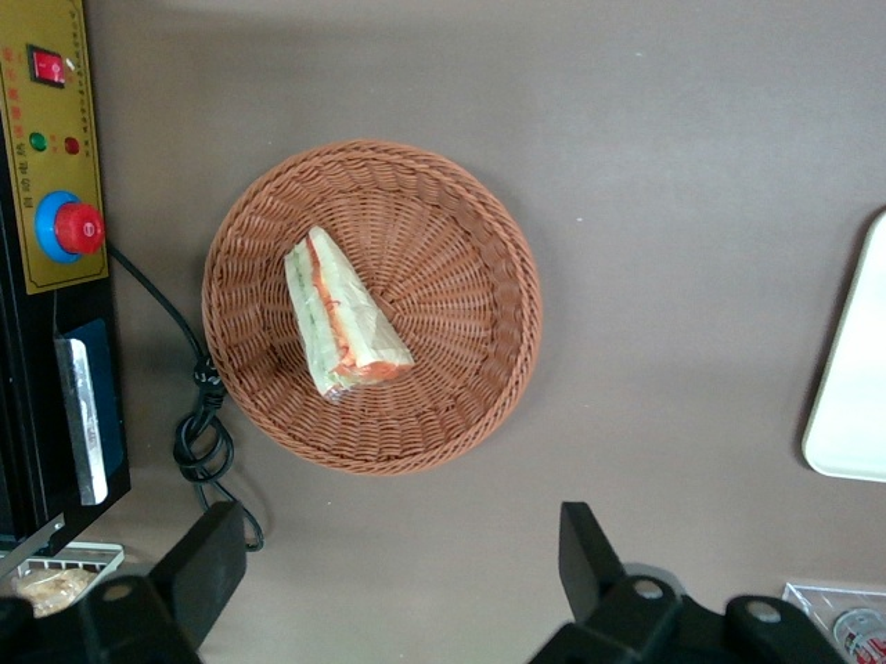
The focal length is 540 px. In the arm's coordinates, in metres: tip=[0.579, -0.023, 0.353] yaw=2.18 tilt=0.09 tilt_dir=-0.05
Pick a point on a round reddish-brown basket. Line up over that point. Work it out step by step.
Round reddish-brown basket: pixel (457, 264)
Spot straight below the gripper: (452, 307)
Gap right in the image ~ 0.004 m
Gap up in the image ~ 0.040 m
Image right, in the arm's axes = (cos(yaw), sin(yaw)) = (cos(2.18), sin(2.18)) = (-0.572, 0.820)
Image up, in the arm's axes = (-sin(yaw), cos(yaw)) = (-0.820, -0.572)
Move = gap right * image right + gap up * image up = 0.004 * (-0.572, 0.820) + 0.040 * (-0.820, -0.572) = (-0.035, -0.020) m
New position = tip + move = (0.579, -0.023) + (-0.035, -0.020) = (0.544, -0.043) m
Distance to move = sqrt((-0.035)**2 + (-0.020)**2) = 0.040 m
Lined up before the move (within 0.02 m)? 0.040 >= 0.02, so no
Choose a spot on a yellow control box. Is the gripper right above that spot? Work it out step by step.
Yellow control box: pixel (56, 154)
Spot straight below the gripper: (452, 307)
Gap right in the image ~ -0.307 m
Gap up in the image ~ 0.134 m
Image right, in the arm's axes = (cos(yaw), sin(yaw)) = (cos(2.18), sin(2.18)) = (-0.572, 0.820)
Image up, in the arm's axes = (-sin(yaw), cos(yaw)) = (-0.820, -0.572)
Move = gap right * image right + gap up * image up = -0.307 * (-0.572, 0.820) + 0.134 * (-0.820, -0.572) = (0.066, -0.328) m
New position = tip + move = (0.579, -0.023) + (0.066, -0.328) = (0.645, -0.351) m
Distance to move = sqrt(0.066**2 + (-0.328)**2) = 0.335 m
Lined up (within 0.02 m)? 0.335 >= 0.02, so no
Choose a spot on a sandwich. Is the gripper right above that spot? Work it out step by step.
Sandwich: pixel (338, 317)
Spot straight below the gripper: (452, 307)
Gap right in the image ~ -0.084 m
Gap up in the image ~ 0.009 m
Image right, in the arm's axes = (cos(yaw), sin(yaw)) = (cos(2.18), sin(2.18)) = (-0.572, 0.820)
Image up, in the arm's axes = (-sin(yaw), cos(yaw)) = (-0.820, -0.572)
Move = gap right * image right + gap up * image up = -0.084 * (-0.572, 0.820) + 0.009 * (-0.820, -0.572) = (0.041, -0.074) m
New position = tip + move = (0.579, -0.023) + (0.041, -0.074) = (0.620, -0.097) m
Distance to move = sqrt(0.041**2 + (-0.074)**2) = 0.085 m
Lined up (within 0.02 m)? 0.085 >= 0.02, so no
